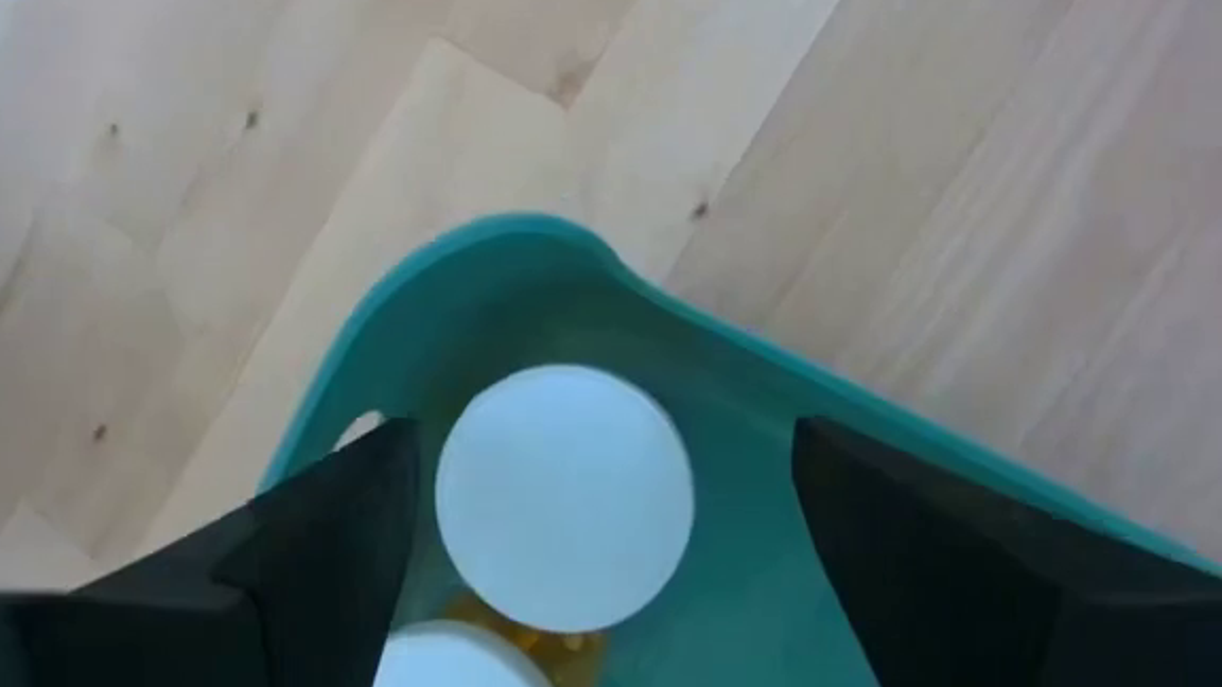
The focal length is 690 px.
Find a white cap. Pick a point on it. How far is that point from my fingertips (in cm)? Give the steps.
Where the fingertips would meet: pixel (612, 451), depth ~ 11.0 cm
White cap: pixel (565, 482), depth ~ 11.3 cm
Forward = object depth - fingertip depth = 11.3 - 11.0 = 0.3 cm
Right of the fingertips ~ -0.7 cm
Down from the fingertips ~ 0.6 cm
Straight-line distance = sqrt(forward**2 + right**2 + down**2) = sqrt(0.3**2 + (-0.7)**2 + 0.6**2) = 1.0 cm
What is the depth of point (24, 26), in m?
0.226
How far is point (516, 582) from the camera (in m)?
0.113
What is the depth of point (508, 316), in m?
0.127
